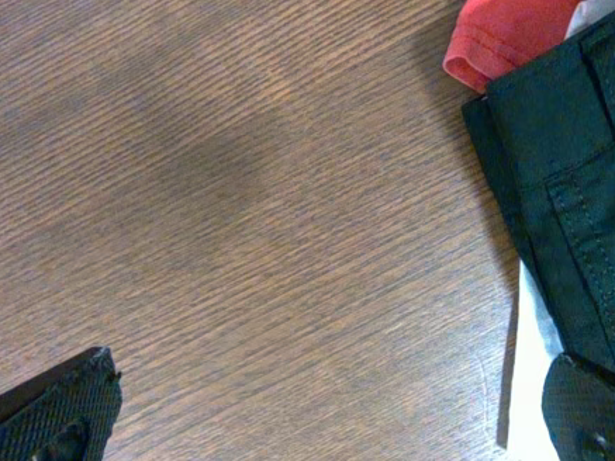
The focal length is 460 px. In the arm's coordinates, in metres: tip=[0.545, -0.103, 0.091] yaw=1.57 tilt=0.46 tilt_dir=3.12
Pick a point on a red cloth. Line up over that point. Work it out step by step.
Red cloth: at (521, 4)
Where the gripper would land: (328, 297)
Gap right in the picture ~ 0.075 m
Gap up in the picture ~ 0.118 m
Picture right, in the arm's axes = (cos(yaw), sin(yaw)) = (cos(1.57), sin(1.57)) = (0.001, 1.000)
Picture up, in the arm's axes = (-sin(yaw), cos(yaw)) = (-1.000, 0.001)
Move = gap right * picture right + gap up * picture up = 0.075 * (0.001, 1.000) + 0.118 * (-1.000, 0.001) = (-0.118, 0.075) m
New position = tip + move = (0.545, -0.103) + (-0.118, 0.075) = (0.427, -0.028) m
Distance to move = sqrt((-0.118)**2 + 0.075**2) = 0.140 m
Lined up before moving (within 0.02 m)? 0.140 >= 0.02, so no
